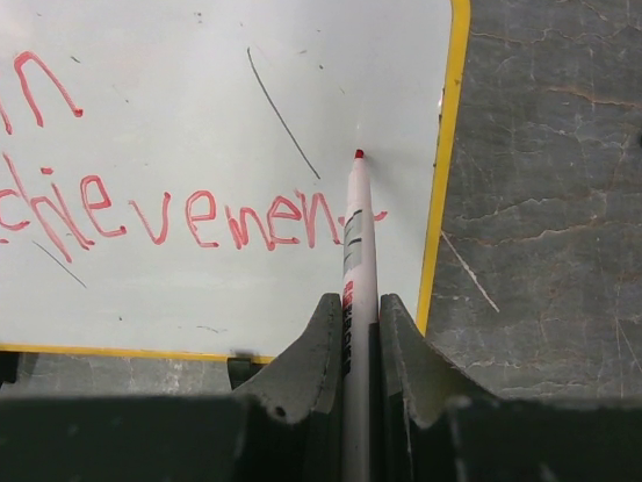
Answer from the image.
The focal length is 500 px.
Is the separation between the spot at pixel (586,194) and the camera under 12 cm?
nope
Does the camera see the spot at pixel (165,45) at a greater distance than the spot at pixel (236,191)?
nope
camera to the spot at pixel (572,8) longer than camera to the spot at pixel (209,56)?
yep
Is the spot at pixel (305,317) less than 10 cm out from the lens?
nope
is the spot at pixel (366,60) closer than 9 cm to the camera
nope
